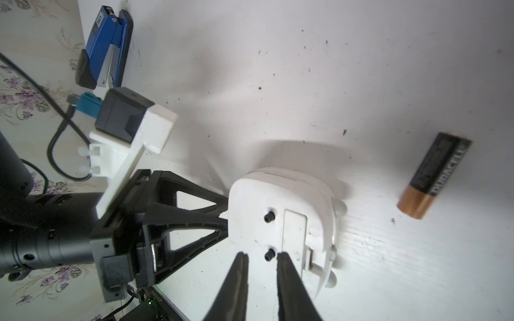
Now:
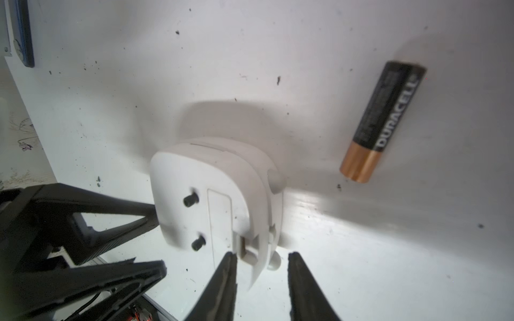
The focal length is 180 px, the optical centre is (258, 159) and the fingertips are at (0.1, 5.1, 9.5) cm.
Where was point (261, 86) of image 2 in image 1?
[328, 134]
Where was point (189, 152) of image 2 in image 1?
[268, 179]
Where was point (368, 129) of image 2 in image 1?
[425, 178]
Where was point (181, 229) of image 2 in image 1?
[252, 243]
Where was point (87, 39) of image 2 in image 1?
[176, 82]
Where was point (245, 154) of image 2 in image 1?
[313, 184]
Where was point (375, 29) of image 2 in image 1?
[429, 108]
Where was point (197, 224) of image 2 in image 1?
[269, 239]
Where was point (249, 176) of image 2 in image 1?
[321, 202]
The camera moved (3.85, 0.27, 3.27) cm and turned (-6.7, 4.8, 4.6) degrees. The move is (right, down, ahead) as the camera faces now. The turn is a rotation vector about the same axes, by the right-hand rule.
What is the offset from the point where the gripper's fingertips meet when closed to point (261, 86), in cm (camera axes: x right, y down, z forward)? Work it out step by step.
Same point in image 1: (328, 134)
Lens distortion: small
With the camera's turn undone = (328, 134) rotated by (6.7, -4.8, -4.6) degrees = (310, 108)
Parallax in x = 310 - 261 = 49 px
Pixels from centre = 310 - 258 = 52 px
Depth = (focal length × move right - pixels from centre × move ahead) / parallax = (180 × 3.85 - 52 × 3.27) / 49 = (693 - 170.04) / 49 = 522.96 / 49 = 10.7 cm
Right of the camera ≈ 0.2 cm
Down from the camera ≈ -4.0 cm
From the fingertips = (right, down, depth) - fingertips = (0.2, -4.0, 10.7) - (0.1, 5.1, 9.5) = (0.1, -9.1, 1.2) cm
Would closing now pinch that exact spot? no
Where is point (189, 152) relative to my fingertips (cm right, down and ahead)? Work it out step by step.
Same point in image 1: (268, 179)
Lens distortion: small
With the camera's turn undone = (268, 179) rotated by (6.7, -4.8, -4.6) degrees = (254, 158)
Parallax in x = 254 - 189 = 65 px
Pixels from centre = 254 - 258 = -4 px
Depth = (focal length × move right - pixels from centre × move ahead) / parallax = (180 × 3.85 - (-4) × 3.27) / 65 = (693 - (-13.08)) / 65 = 706.08 / 65 = 10.9 cm
Right of the camera = (x - centre x) × depth / focal length = (189 - 258) × 10.9 / 180 = -4.2 cm
Down from the camera = (y - centre y) × depth / focal length = (152 - 159) × 10.9 / 180 = -0.4 cm
From the fingertips = (right, down, depth) - fingertips = (-4.2, -0.4, 10.9) - (0.1, 5.1, 9.5) = (-4.3, -5.5, 1.4) cm
Would closing now pinch that exact spot? no
